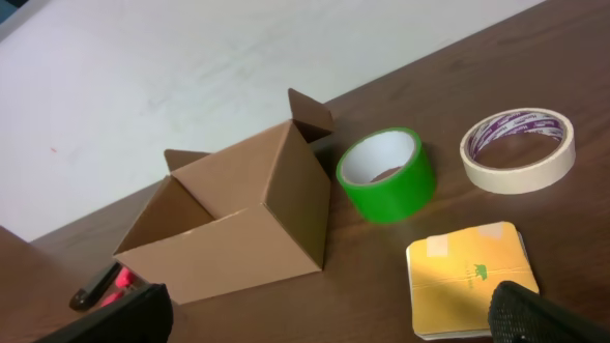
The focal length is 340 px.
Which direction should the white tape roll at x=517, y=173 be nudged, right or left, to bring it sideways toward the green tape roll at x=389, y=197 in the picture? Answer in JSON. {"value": "left"}
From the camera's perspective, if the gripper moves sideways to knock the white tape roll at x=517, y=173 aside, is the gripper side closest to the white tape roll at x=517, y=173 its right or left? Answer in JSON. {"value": "right"}
